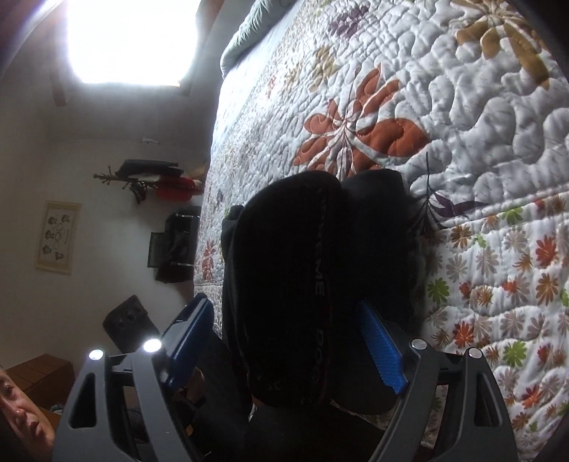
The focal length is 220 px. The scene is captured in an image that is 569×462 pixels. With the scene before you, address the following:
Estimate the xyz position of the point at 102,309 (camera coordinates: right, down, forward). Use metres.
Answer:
(-2.134, 0.791, 1.821)

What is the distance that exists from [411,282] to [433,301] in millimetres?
18

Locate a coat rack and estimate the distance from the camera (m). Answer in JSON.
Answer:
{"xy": [142, 178], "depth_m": 1.981}

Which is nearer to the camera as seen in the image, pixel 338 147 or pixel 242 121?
pixel 338 147

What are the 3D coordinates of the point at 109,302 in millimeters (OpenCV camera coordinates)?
(-2039, 710, 1878)

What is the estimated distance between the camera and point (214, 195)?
0.784 m

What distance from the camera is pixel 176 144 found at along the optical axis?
8.449 feet

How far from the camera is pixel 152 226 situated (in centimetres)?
229.0

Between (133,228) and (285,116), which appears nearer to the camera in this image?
(285,116)

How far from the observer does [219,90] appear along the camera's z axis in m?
1.878

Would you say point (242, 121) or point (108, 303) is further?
point (108, 303)

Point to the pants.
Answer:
[313,284]

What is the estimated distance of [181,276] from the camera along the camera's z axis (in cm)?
202.8

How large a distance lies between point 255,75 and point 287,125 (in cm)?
60.5

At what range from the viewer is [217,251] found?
2.001 ft

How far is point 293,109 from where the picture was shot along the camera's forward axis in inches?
10.51

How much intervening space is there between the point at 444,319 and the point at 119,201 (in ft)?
9.653

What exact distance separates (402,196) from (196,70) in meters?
2.460

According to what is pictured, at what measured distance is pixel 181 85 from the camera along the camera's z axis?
67.96 inches
